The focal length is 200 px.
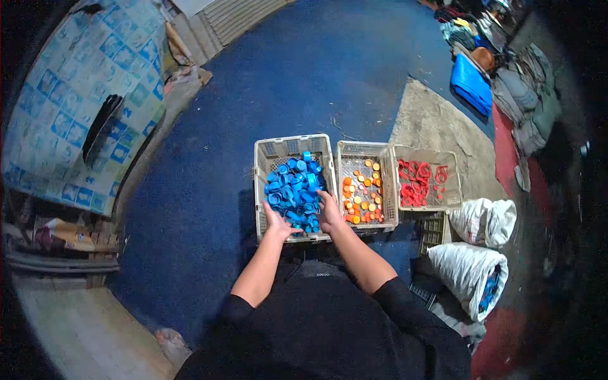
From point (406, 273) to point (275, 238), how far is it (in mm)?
1340

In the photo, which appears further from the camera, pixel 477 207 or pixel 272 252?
pixel 477 207

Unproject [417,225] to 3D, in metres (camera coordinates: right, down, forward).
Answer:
(0.950, 0.275, 1.307)

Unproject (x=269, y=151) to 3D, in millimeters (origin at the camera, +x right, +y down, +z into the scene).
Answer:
(-143, -201, 973)

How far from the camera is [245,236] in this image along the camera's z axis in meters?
1.527

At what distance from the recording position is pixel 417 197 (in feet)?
3.209

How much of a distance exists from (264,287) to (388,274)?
301 mm

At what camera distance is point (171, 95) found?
53.84 inches

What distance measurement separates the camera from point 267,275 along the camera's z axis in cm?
45.7

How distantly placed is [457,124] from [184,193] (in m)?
2.828

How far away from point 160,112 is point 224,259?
1.410m

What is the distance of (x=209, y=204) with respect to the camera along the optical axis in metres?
1.474

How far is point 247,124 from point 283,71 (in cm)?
68.4

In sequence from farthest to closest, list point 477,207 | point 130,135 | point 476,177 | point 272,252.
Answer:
1. point 476,177
2. point 130,135
3. point 477,207
4. point 272,252

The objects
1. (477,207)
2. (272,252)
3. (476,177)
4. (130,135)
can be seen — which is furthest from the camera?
(476,177)

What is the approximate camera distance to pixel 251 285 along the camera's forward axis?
423 mm

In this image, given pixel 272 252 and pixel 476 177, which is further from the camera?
pixel 476 177

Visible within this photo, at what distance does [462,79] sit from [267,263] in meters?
3.128

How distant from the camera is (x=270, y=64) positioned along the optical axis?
1706 millimetres

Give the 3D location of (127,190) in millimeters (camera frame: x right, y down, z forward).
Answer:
(-1626, -6, 1318)

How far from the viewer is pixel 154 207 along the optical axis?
1.426 meters

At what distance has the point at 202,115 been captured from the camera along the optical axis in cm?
159.7

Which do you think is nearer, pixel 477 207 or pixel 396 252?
pixel 477 207
